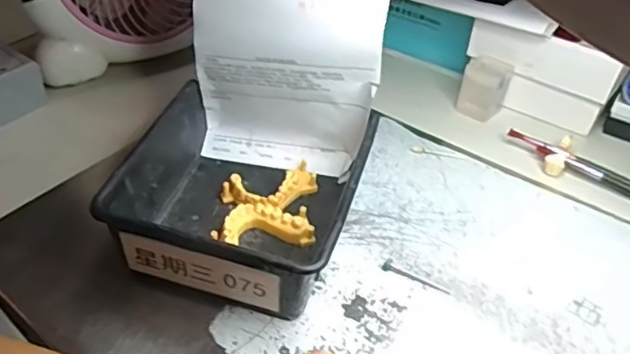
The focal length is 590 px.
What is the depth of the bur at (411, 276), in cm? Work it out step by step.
Opposite edges: (381, 264), (450, 291)
Physical span ≈ 5.3 cm
Span in the image = √((450 - 381)² + (291 - 264)²) = 74 px
Depth = focal length × physical span / span in the image = 590 × 5.3 / 74 = 42.3 cm
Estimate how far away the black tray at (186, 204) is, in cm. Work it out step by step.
Opposite edges: (112, 171), (336, 244)
Physical span ≈ 17.7 cm
Span in the image = √((336 - 112)² + (244 - 171)²) = 236 px
Depth = focal length × physical span / span in the image = 590 × 17.7 / 236 = 44.2 cm
